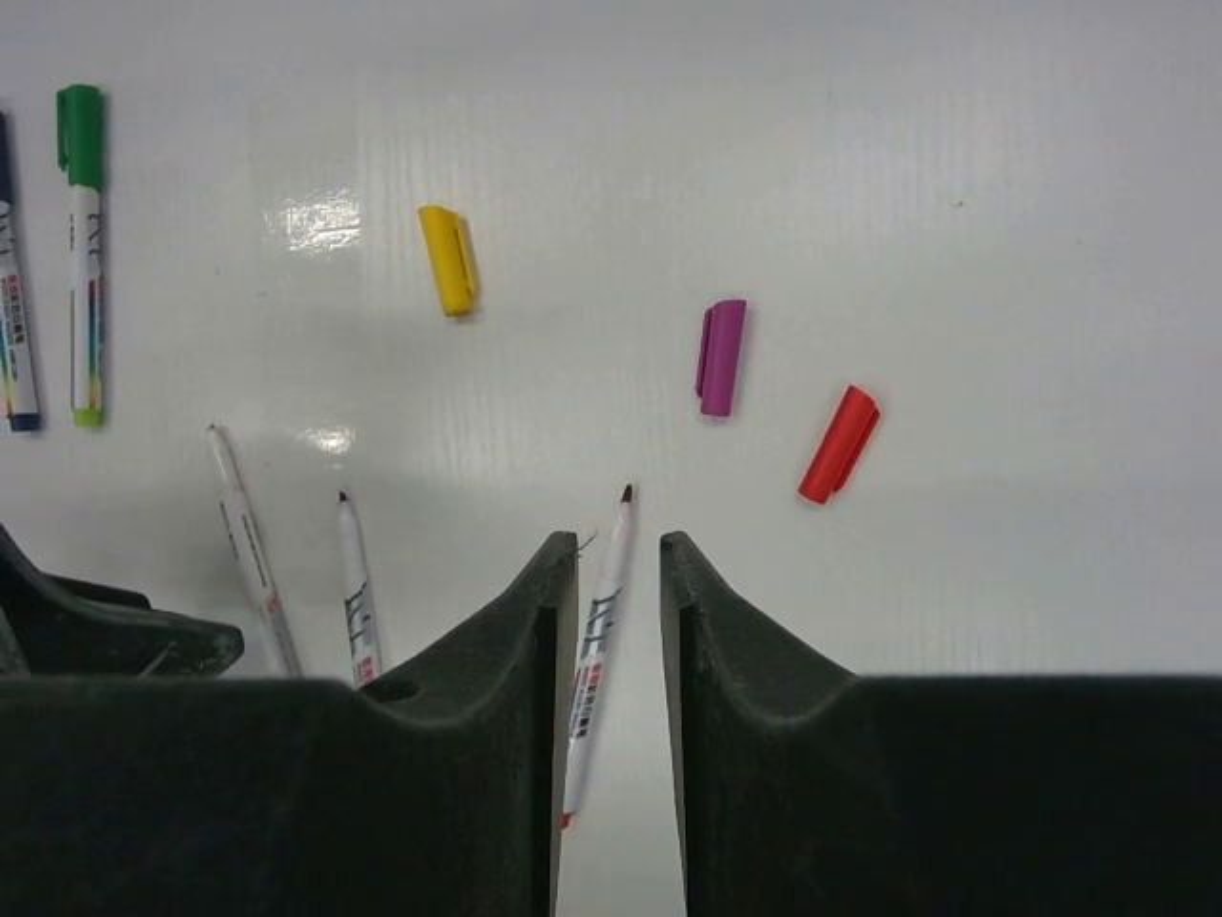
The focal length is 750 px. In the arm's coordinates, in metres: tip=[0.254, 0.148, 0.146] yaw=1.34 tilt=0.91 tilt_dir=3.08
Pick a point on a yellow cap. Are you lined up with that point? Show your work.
Yellow cap: at (443, 228)
Where the gripper would land, going straight down: (694, 510)
Offset right in the image ≈ -0.093 m
Offset up in the image ≈ 0.107 m
Image right, in the arm's axes = (cos(yaw), sin(yaw)) = (cos(1.34), sin(1.34)) = (0.229, 0.973)
Image up, in the arm's axes = (-sin(yaw), cos(yaw)) = (-0.973, 0.229)
Move = offset right × image right + offset up × image up = -0.093 × (0.229, 0.973) + 0.107 × (-0.973, 0.229) = (-0.125, -0.066) m
Target = tip + move = (0.254, 0.148) + (-0.125, -0.066) = (0.129, 0.082) m
Length of the move = √((-0.125)² + (-0.066)²) = 0.141 m
Lined up (within 0.02 m)? 0.141 ≥ 0.02, so no
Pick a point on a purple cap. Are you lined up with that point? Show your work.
Purple cap: at (728, 316)
Where the gripper would land, going straight down: (694, 510)
Offset right in the image ≈ 0.013 m
Offset up in the image ≈ 0.070 m
Image right, in the arm's axes = (cos(yaw), sin(yaw)) = (cos(1.34), sin(1.34)) = (0.229, 0.973)
Image up, in the arm's axes = (-sin(yaw), cos(yaw)) = (-0.973, 0.229)
Move = offset right × image right + offset up × image up = 0.013 × (0.229, 0.973) + 0.070 × (-0.973, 0.229) = (-0.065, 0.029) m
Target = tip + move = (0.254, 0.148) + (-0.065, 0.029) = (0.189, 0.177) m
Length of the move = √((-0.065)² + 0.029²) = 0.071 m
Lined up (within 0.02 m)? 0.071 ≥ 0.02, so no
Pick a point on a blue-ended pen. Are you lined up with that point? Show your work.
Blue-ended pen: at (23, 411)
Where the gripper would land, going straight down: (694, 510)
Offset right in the image ≈ -0.290 m
Offset up in the image ≈ 0.041 m
Image right, in the arm's axes = (cos(yaw), sin(yaw)) = (cos(1.34), sin(1.34)) = (0.229, 0.973)
Image up, in the arm's axes = (-sin(yaw), cos(yaw)) = (-0.973, 0.229)
Move = offset right × image right + offset up × image up = -0.290 × (0.229, 0.973) + 0.041 × (-0.973, 0.229) = (-0.106, -0.273) m
Target = tip + move = (0.254, 0.148) + (-0.106, -0.273) = (0.148, -0.125) m
Length of the move = √((-0.106)² + (-0.273)²) = 0.293 m
Lined up (within 0.02 m)? 0.293 ≥ 0.02, so no
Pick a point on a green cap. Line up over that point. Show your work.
Green cap: at (79, 104)
Where the gripper would land, going straight down: (694, 510)
Offset right in the image ≈ -0.252 m
Offset up in the image ≈ 0.167 m
Image right, in the arm's axes = (cos(yaw), sin(yaw)) = (cos(1.34), sin(1.34)) = (0.229, 0.973)
Image up, in the arm's axes = (-sin(yaw), cos(yaw)) = (-0.973, 0.229)
Move = offset right × image right + offset up × image up = -0.252 × (0.229, 0.973) + 0.167 × (-0.973, 0.229) = (-0.220, -0.207) m
Target = tip + move = (0.254, 0.148) + (-0.220, -0.207) = (0.034, -0.059) m
Length of the move = √((-0.220)² + (-0.207)²) = 0.302 m
Lined up to begin with (within 0.02 m)? 0.302 ≥ 0.02, so no
